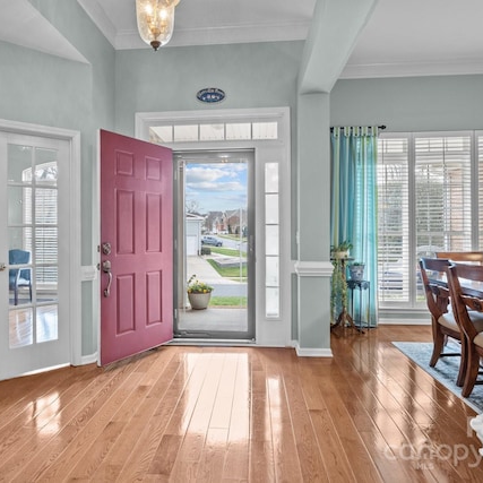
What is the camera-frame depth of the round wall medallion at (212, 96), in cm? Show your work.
Opposite edges: (195, 95), (226, 95)
Physical size across the line of sight ≈ 30.9 cm
Apparent size = 226 - 195 = 31 px
Focal length ≈ 370 px
Depth = focal length · physical size / apparent size = 370 · 30.9 / 31 = 368.8 cm
